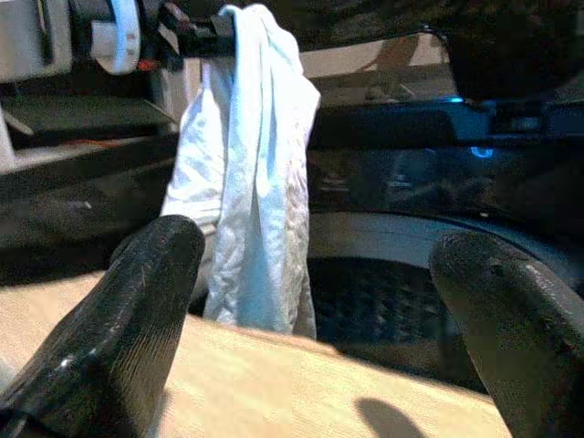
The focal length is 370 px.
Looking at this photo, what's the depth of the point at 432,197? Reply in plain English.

About 0.471 m.

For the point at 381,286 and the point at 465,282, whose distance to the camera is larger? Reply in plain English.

The point at 381,286 is the more distant one.

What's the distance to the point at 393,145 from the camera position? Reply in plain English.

Depth: 0.464 m.

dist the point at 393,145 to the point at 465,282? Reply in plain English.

Around 0.399 m, point to point.

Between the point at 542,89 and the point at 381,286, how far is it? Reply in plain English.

0.329 m or so.

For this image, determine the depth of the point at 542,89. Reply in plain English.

It's roughly 0.364 m from the lens.

